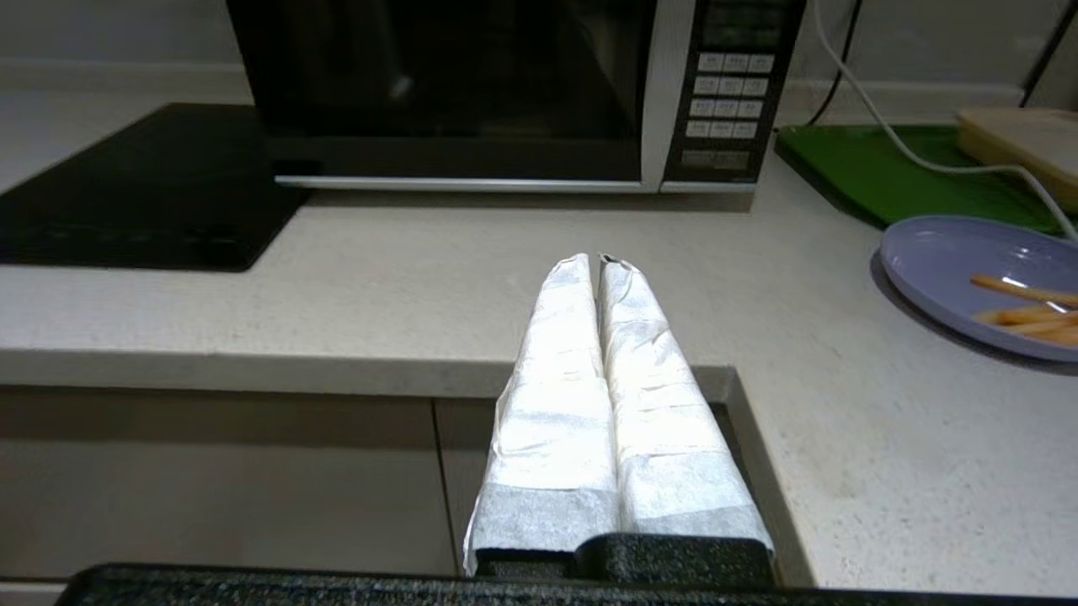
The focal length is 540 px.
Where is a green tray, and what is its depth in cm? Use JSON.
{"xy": [877, 186], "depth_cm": 60.8}
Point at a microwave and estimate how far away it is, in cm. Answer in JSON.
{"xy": [443, 95], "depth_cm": 48.5}
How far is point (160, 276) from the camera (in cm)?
44.6
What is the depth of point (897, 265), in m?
0.469
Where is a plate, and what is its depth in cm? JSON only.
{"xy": [937, 249], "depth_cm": 50.2}
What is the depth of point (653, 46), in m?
0.446
